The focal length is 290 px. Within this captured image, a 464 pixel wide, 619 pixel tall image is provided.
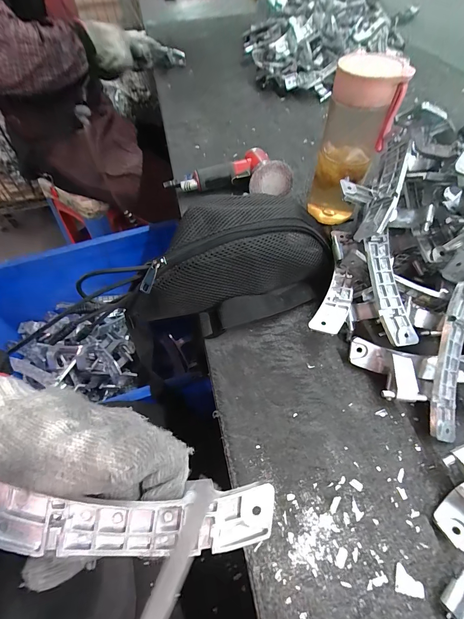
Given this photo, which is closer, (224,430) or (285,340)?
(224,430)

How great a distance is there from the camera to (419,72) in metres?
0.76

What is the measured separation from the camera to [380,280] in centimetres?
30.5

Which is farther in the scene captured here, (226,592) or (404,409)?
(226,592)

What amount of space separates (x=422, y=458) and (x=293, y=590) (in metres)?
0.16

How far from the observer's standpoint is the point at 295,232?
1.082 feet

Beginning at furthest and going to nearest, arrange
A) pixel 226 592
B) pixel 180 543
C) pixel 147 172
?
pixel 147 172 > pixel 226 592 > pixel 180 543

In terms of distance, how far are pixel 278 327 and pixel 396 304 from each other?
0.13 meters

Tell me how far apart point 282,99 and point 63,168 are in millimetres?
609

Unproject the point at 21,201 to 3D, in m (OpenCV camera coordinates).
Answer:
(-1.066, -0.544, 1.490)

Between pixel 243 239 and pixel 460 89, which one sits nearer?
pixel 243 239

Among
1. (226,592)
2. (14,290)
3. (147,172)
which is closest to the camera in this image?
(226,592)

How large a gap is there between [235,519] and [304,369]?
185 millimetres

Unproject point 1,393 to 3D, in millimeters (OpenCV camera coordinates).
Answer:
(-136, 50, 174)

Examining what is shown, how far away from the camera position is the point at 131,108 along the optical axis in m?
1.38

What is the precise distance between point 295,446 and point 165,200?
773 millimetres

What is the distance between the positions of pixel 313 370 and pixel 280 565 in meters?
0.17

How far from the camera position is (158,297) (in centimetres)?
33.0

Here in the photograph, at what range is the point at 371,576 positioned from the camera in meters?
0.23

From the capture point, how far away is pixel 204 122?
0.63 m

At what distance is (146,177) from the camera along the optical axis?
2.733 ft

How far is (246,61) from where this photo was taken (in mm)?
857

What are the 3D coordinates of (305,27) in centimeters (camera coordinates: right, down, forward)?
(18.8, -71.7, 74.8)
